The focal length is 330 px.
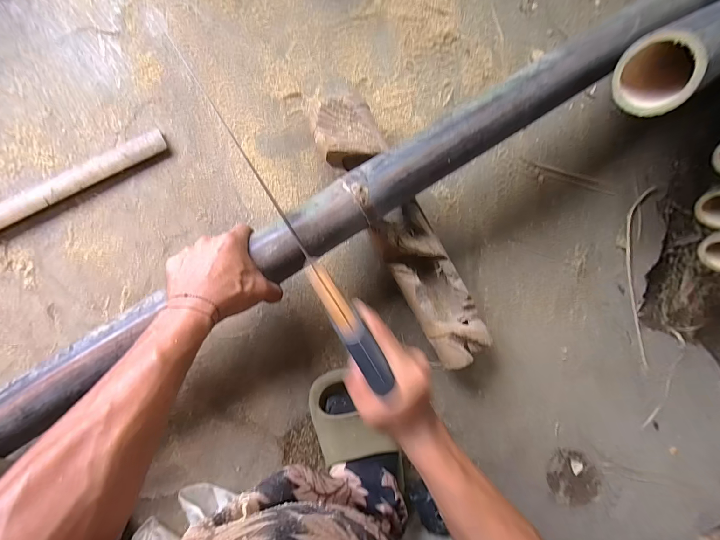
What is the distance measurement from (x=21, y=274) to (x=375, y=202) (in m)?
0.454

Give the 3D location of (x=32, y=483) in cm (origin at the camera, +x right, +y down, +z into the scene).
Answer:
(-18.0, 11.8, 18.1)

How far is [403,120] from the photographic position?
0.493 meters

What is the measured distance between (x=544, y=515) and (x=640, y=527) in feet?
0.597

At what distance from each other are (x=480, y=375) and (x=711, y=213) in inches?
14.57

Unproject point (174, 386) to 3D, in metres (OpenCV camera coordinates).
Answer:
(-0.146, 0.091, 0.257)

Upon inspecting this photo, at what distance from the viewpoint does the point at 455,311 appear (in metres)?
0.479

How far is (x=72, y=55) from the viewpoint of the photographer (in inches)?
16.57

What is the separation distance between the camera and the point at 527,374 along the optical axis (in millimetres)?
533

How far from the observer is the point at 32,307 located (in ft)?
1.370

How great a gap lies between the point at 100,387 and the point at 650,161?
77.3cm

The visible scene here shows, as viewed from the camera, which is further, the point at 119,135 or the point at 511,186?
the point at 511,186

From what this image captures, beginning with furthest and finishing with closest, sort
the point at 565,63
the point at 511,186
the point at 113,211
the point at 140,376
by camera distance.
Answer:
the point at 511,186 > the point at 113,211 > the point at 565,63 > the point at 140,376

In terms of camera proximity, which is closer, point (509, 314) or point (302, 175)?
point (302, 175)

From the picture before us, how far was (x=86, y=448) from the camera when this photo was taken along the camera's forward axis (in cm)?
20.1

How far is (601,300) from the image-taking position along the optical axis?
553 millimetres

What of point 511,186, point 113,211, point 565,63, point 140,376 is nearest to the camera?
point 140,376

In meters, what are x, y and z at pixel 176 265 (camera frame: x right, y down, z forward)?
(-0.183, -0.005, 0.328)

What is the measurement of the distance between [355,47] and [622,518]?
2.870ft

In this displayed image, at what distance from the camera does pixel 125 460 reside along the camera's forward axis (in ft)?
0.693

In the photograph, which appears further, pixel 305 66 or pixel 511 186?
pixel 511 186

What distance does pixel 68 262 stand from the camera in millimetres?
422

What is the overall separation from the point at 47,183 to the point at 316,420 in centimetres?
46.5
